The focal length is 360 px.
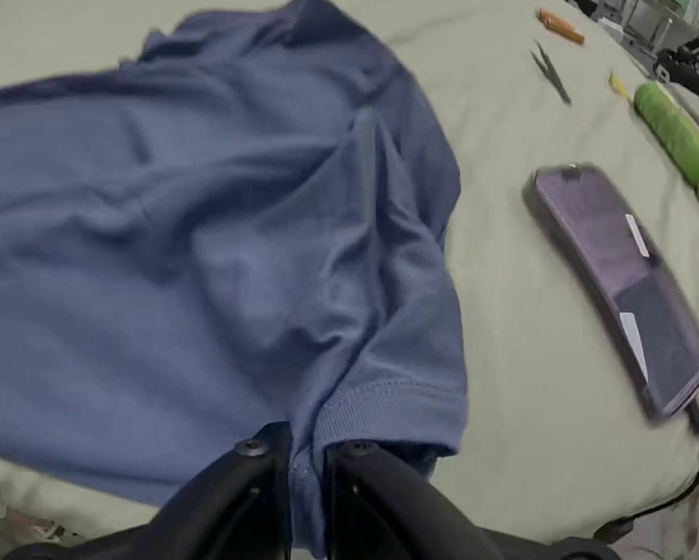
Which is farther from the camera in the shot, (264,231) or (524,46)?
(524,46)

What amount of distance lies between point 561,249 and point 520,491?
13.5 centimetres

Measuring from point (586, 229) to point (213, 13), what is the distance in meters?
0.458

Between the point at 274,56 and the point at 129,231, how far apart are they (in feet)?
0.643

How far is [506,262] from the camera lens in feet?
0.605

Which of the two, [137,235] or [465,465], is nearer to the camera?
[465,465]

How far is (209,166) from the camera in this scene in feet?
0.720

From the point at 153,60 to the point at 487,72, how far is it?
0.317m

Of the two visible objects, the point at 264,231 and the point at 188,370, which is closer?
the point at 188,370

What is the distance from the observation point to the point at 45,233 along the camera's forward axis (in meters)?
0.189

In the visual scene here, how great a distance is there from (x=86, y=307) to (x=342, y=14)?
34.5cm

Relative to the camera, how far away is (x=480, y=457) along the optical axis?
13.8cm

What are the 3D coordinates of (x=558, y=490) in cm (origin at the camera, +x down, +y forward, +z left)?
(9.5, 13.1, -9.7)

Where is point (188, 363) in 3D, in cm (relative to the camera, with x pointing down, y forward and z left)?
(4.6, 18.0, 8.6)

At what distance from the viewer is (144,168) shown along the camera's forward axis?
0.227 meters

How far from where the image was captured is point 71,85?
242mm

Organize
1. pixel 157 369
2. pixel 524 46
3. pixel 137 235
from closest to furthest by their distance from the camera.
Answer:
pixel 157 369, pixel 137 235, pixel 524 46

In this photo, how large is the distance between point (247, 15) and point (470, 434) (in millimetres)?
448

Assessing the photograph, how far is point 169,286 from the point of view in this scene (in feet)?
0.648

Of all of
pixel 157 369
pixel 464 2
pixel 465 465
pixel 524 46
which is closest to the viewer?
pixel 465 465

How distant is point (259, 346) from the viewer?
0.180 meters

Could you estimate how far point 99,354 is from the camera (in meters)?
0.173

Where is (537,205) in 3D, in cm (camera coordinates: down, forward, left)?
(-4.5, 20.5, -11.8)
